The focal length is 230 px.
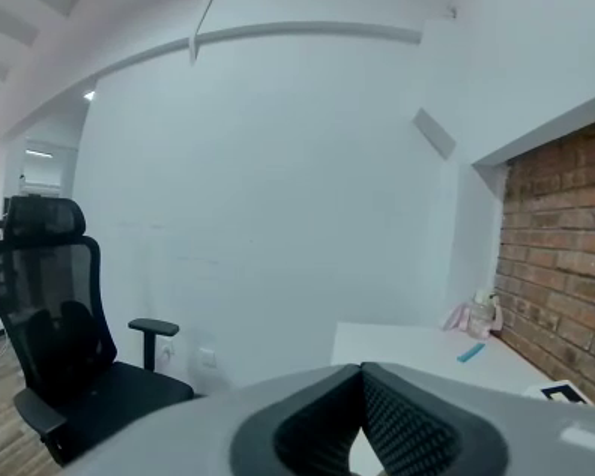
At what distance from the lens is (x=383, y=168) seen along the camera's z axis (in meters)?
0.904

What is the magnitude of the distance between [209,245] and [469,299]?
1173 mm

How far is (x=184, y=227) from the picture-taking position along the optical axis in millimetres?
1152

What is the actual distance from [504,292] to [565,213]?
0.365 metres

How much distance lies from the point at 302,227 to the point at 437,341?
702 millimetres

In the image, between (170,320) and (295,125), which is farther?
(170,320)

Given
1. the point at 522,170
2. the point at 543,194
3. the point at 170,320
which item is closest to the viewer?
the point at 543,194

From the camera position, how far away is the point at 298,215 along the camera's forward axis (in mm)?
1001

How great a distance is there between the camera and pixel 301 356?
101.5 centimetres

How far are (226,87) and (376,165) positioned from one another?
852 millimetres

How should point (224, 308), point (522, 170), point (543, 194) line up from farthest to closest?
point (224, 308) > point (522, 170) > point (543, 194)

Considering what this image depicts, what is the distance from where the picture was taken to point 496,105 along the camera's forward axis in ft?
1.622

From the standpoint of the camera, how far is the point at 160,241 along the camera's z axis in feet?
3.916

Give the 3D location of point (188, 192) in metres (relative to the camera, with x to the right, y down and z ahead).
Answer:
(-0.547, -0.224, 1.138)

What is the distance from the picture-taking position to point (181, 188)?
45.24 inches

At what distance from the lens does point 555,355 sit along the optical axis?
0.962 feet

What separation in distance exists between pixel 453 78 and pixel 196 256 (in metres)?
1.417

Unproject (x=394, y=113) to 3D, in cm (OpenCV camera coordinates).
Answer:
(40.2, -57.1, 88.6)

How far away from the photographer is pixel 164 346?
3.994ft

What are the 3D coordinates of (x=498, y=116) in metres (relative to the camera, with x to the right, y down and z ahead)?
(0.599, -0.412, 0.491)

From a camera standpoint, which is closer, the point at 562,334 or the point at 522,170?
the point at 562,334

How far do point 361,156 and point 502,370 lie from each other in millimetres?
939
